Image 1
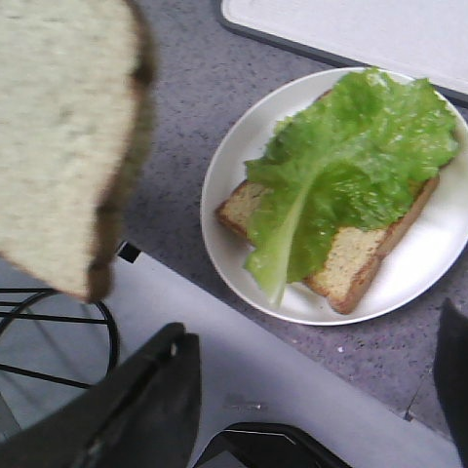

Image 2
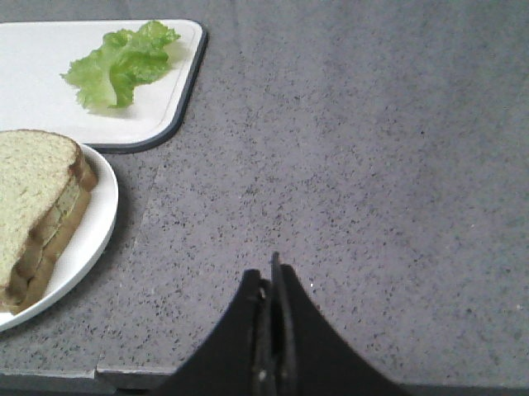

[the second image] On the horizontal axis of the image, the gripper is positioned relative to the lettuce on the right.
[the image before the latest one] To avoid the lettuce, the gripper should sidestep left.
